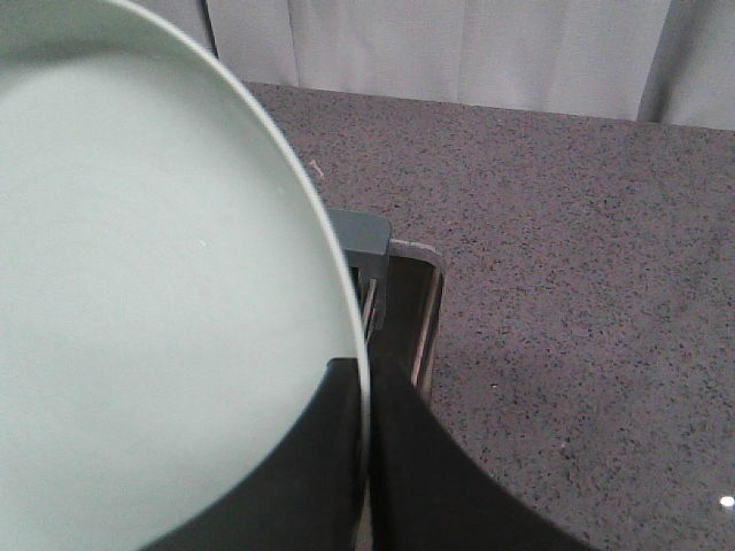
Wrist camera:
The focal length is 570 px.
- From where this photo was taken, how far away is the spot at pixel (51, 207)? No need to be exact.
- 159 mm.
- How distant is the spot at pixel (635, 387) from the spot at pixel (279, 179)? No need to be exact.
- 257 mm.
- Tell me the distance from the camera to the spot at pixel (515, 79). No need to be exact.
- 480 mm.
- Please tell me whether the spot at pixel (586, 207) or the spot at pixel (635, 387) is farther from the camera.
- The spot at pixel (586, 207).
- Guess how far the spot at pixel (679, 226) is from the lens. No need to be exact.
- 395 mm.
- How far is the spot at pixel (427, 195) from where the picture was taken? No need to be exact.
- 417 mm.
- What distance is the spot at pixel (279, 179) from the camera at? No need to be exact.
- 135 mm.
